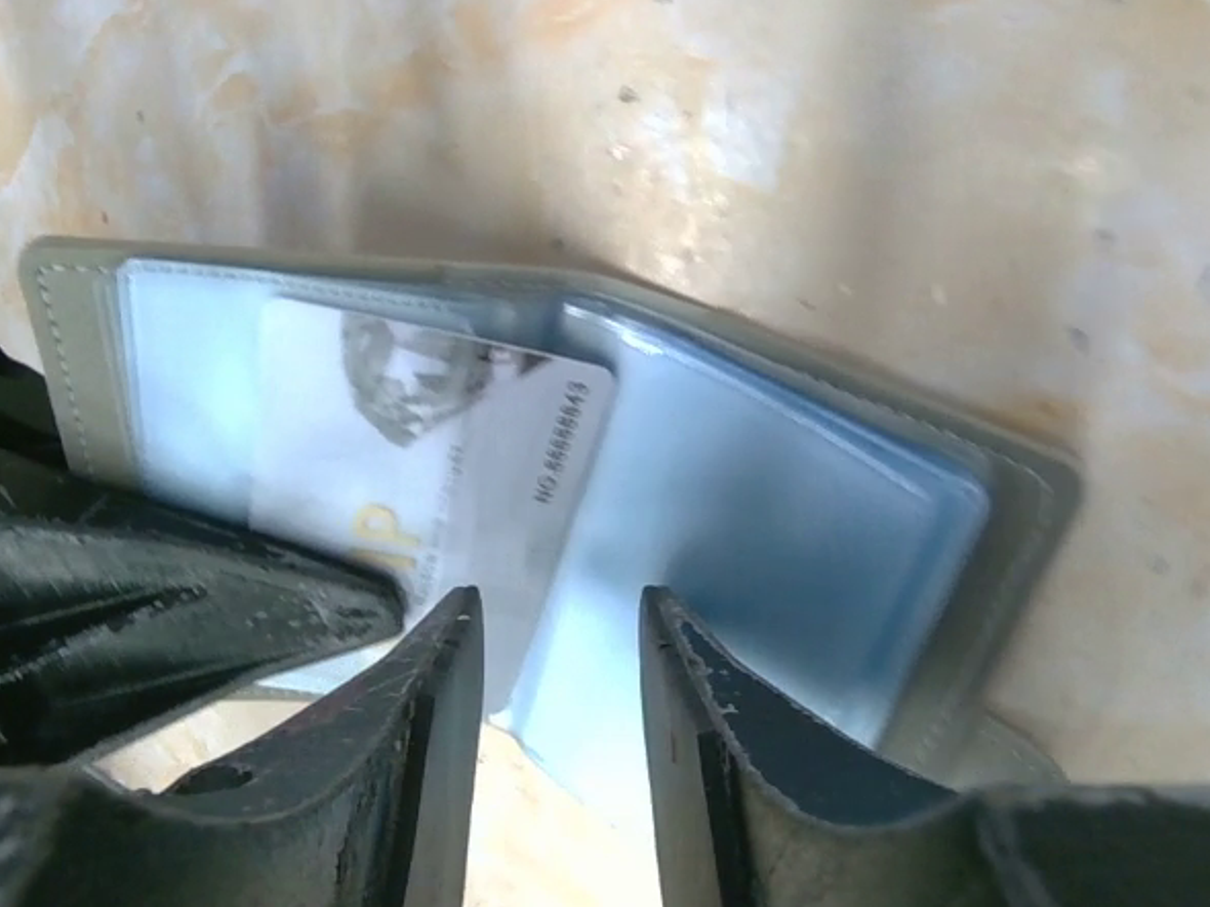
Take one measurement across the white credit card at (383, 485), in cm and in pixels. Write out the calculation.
Real span ≈ 5.4 cm
Opposite edges: (257, 443), (562, 545)
Span in pixels = √((562 − 257)² + (545 − 443)²) = 322 px
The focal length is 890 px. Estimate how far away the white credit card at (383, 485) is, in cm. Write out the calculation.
Distance from the camera = focal length × real span ÷ span in pixels = 890 × 5.4 ÷ 322 = 14.9 cm
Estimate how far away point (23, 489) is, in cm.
13.8
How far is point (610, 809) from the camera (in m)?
0.169
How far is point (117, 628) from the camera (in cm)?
15.1
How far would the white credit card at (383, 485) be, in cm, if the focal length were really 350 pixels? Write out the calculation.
Distance from the camera = focal length × real span ÷ span in pixels = 350 × 5.4 ÷ 322 = 5.9 cm
